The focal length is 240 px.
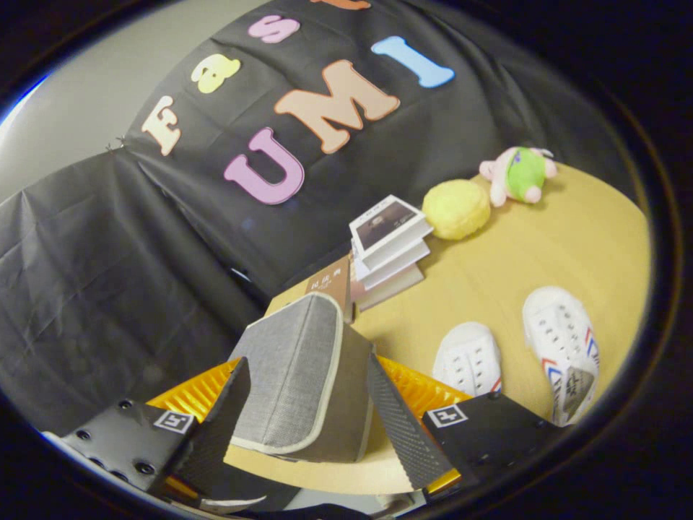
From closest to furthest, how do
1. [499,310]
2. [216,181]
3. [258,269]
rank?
[499,310] → [216,181] → [258,269]

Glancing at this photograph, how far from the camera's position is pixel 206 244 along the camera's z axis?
1.04 m

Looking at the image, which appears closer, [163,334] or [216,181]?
[163,334]

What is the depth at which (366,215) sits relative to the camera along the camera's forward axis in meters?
0.73

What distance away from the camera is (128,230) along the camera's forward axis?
2.337 ft

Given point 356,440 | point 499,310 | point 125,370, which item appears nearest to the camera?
point 356,440

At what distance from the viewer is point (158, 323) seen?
660mm

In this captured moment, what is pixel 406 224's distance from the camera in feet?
1.63

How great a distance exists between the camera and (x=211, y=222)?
1.03m

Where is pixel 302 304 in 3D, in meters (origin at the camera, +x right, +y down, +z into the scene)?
(-0.066, 0.076, 0.345)

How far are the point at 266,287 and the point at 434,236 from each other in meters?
0.91

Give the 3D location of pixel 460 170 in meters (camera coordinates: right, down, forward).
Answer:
(0.431, -0.372, 0.742)

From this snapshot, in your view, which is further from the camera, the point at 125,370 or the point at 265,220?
the point at 265,220

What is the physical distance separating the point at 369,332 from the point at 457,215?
1.109ft

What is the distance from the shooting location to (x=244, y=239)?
1.09 metres

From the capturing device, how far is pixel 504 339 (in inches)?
10.50

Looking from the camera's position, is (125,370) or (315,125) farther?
(315,125)

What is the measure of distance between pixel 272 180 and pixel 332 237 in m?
0.38

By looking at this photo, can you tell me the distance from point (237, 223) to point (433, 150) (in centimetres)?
93.2

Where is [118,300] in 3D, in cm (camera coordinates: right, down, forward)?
(-82.4, 16.5, 55.4)

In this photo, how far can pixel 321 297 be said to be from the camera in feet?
1.12

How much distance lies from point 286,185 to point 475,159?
754 millimetres

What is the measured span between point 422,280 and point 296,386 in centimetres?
36.9
